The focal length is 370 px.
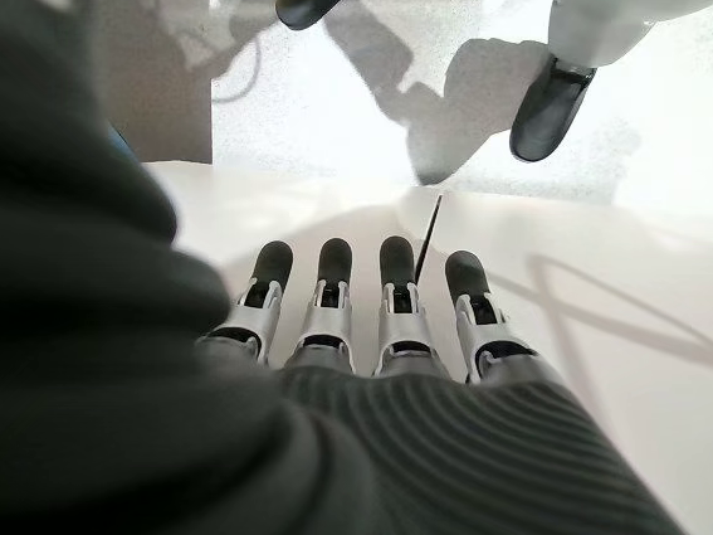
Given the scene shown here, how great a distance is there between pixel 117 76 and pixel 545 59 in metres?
0.629

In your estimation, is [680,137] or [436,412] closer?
[436,412]

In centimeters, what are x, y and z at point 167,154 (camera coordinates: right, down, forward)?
(-30.9, -18.6, 58.7)

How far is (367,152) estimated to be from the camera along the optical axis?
0.531 meters

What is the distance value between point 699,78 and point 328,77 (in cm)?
45.4

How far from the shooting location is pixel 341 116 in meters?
0.522

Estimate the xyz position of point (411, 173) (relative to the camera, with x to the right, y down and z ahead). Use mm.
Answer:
(78, -135, 529)

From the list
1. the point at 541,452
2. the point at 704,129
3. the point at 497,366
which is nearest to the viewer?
the point at 541,452

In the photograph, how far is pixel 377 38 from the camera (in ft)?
1.589

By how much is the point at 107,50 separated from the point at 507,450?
2.483 feet

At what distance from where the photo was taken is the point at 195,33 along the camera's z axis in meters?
0.523

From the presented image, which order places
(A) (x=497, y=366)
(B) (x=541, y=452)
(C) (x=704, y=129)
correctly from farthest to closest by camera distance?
(C) (x=704, y=129), (A) (x=497, y=366), (B) (x=541, y=452)

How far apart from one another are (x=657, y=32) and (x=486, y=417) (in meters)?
0.588

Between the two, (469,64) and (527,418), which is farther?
(469,64)

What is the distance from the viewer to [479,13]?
45.3 cm

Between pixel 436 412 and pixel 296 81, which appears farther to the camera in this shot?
pixel 296 81

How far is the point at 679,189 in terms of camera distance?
48.6cm

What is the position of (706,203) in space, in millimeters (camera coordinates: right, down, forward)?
(446, -82, 486)

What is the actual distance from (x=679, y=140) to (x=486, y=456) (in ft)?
1.940

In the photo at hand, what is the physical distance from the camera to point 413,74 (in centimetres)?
49.0

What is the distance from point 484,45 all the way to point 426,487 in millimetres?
533

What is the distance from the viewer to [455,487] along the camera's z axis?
0.053m

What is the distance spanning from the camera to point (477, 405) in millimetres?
65
